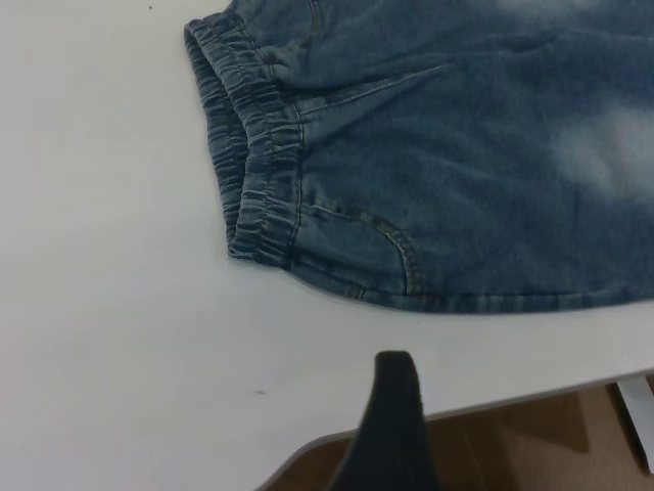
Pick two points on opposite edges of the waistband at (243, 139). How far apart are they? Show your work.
Actual size ≈ 7.5 cm
Endpoints: (209, 147), (300, 128)
Size in the image = √((300 − 209)² + (147 − 128)²) = 93 px
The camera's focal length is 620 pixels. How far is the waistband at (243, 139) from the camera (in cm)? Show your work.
Distance from the camera = focal length × actual size ÷ size in the image = 620 × 7.5 ÷ 93 = 50.0 cm
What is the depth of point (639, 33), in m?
0.519
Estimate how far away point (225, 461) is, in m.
0.375
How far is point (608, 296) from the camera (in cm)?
43.4
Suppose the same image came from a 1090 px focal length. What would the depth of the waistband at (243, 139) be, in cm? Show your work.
Distance from the camera = focal length × actual size ÷ size in the image = 1090 × 7.5 ÷ 93 = 87.9 cm
